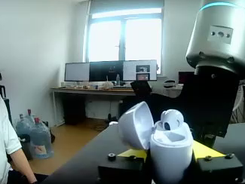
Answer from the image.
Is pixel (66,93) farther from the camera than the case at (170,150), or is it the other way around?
pixel (66,93)
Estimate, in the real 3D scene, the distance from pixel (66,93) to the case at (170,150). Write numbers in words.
three hundred twenty-one centimetres
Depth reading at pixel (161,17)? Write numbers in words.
two hundred seventy-three centimetres
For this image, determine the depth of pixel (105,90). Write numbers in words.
two hundred twenty-seven centimetres
